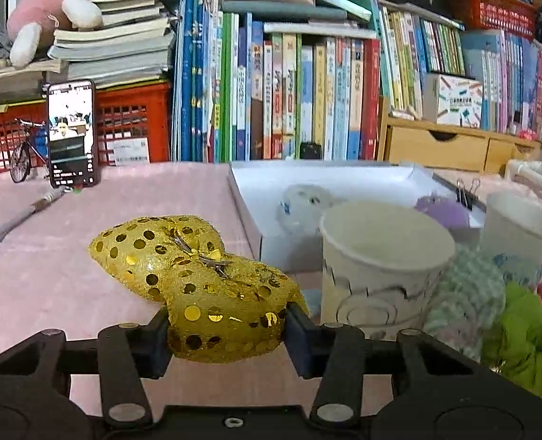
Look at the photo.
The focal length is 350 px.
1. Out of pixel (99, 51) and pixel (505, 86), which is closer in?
pixel (99, 51)
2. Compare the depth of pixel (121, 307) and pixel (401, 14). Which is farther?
pixel (401, 14)
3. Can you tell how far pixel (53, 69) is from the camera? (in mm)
424
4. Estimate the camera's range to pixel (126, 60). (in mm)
471
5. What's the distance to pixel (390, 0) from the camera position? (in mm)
576
